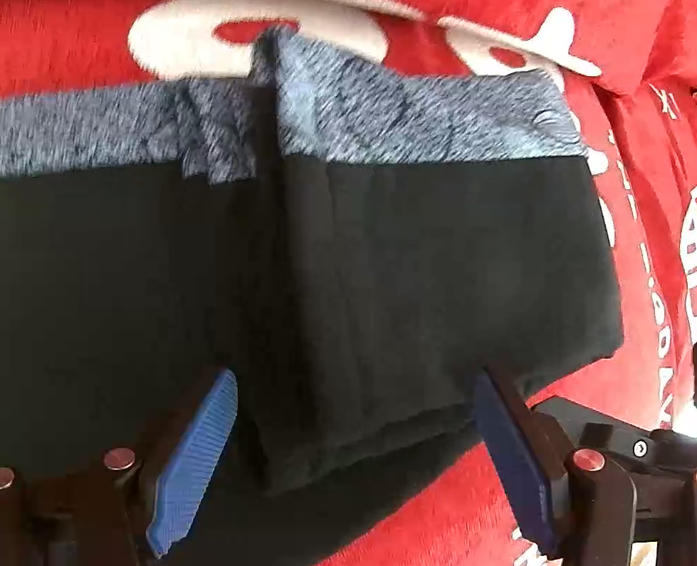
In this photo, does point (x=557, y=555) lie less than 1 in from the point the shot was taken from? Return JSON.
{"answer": false}
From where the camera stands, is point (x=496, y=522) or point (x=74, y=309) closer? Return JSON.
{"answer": "point (x=74, y=309)"}
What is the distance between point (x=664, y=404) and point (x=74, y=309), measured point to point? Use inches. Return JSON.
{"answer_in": 20.3}
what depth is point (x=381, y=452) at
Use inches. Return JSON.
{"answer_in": 6.7}
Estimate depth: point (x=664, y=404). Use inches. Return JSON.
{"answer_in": 14.8}
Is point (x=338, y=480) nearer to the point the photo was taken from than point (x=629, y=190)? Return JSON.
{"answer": true}
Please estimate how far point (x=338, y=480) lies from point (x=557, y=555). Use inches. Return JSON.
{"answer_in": 4.7}
